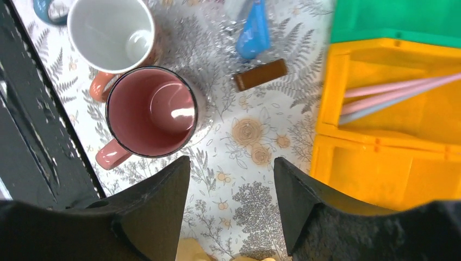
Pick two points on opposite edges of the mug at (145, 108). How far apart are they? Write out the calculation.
True span ≈ 8.5 cm
Edge pixels: (136, 68), (157, 157)
Apparent span = √((157 - 136)² + (157 - 68)²) = 91 px
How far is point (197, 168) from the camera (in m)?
0.353
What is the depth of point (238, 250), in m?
0.374
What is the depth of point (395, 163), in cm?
36.0
